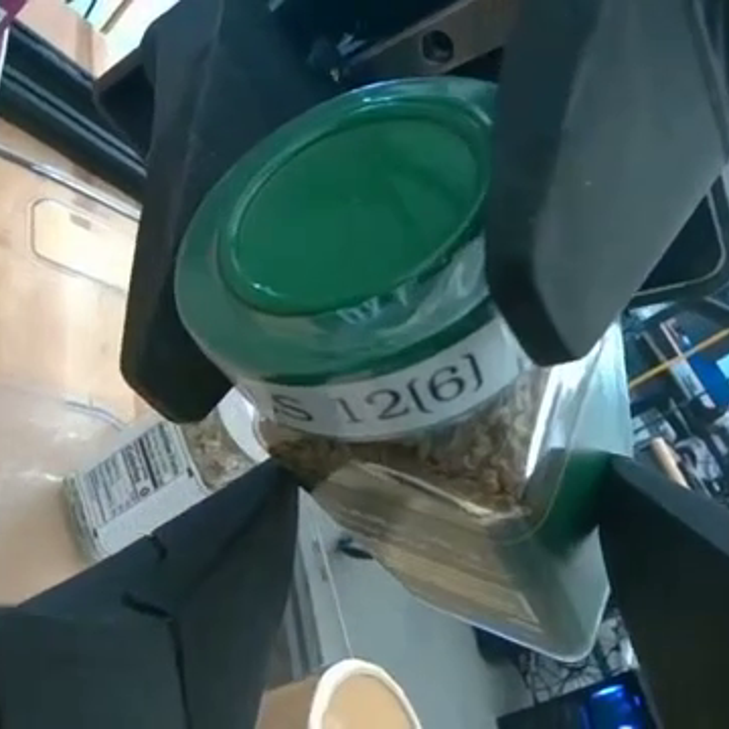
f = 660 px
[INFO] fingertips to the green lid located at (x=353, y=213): left 15mm, up 46mm and back 24mm
